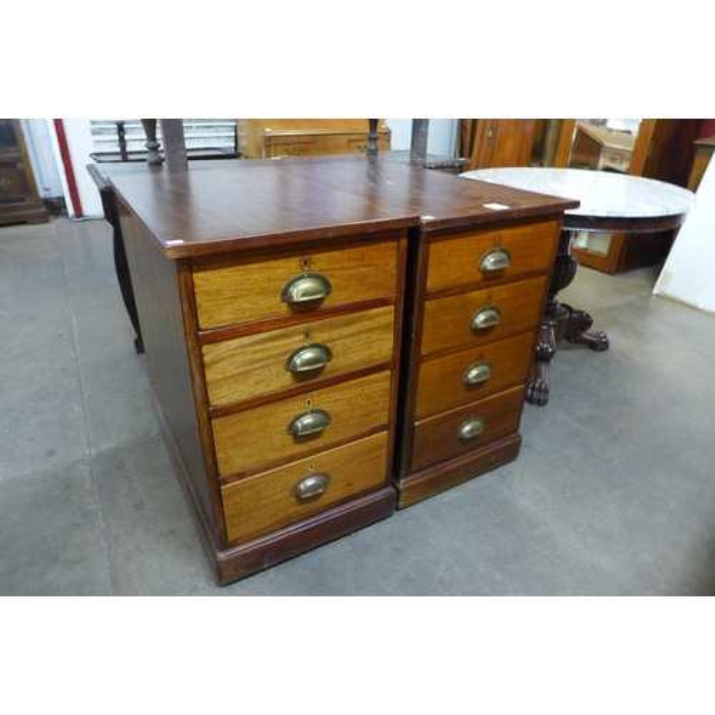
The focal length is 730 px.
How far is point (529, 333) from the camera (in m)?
2.015
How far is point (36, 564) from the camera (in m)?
1.849
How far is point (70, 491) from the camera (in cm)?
207.9
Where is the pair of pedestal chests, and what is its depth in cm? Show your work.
Location: (331, 336)
Edges: (163, 418), (571, 203)
Apparent span = √((571 - 163)² + (418 - 203)²) = 461 px
Real span ≈ 110.8 cm
Distance = focal length · real span / apparent span = 730 · 110.8 / 461 = 175.5 cm
